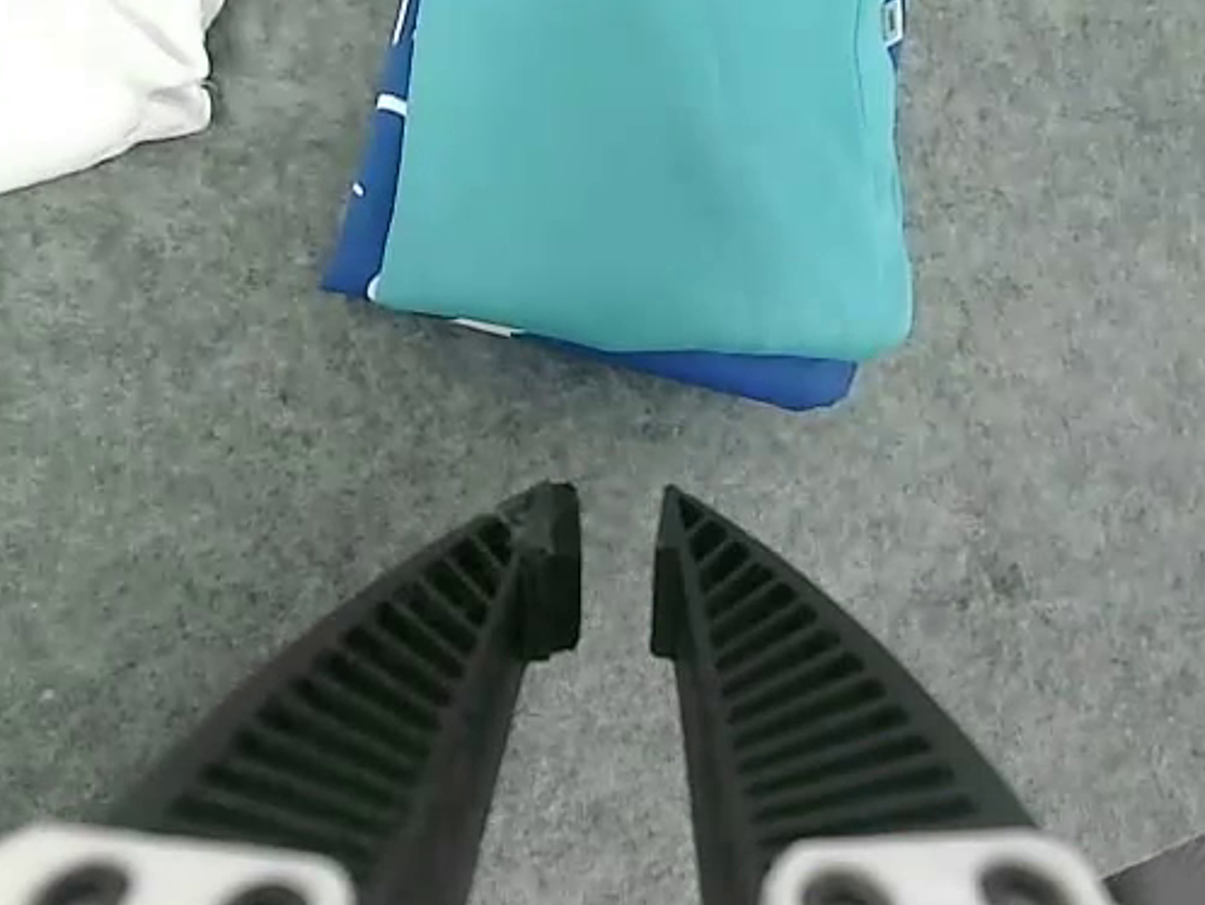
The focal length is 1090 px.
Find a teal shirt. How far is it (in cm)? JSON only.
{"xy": [652, 73], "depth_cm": 29.8}
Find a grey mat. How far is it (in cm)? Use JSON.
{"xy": [143, 388], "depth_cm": 27.6}
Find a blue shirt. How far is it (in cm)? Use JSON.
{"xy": [773, 376], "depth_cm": 31.2}
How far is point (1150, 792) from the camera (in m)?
0.372
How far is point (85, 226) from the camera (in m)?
0.277
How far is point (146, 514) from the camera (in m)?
0.271
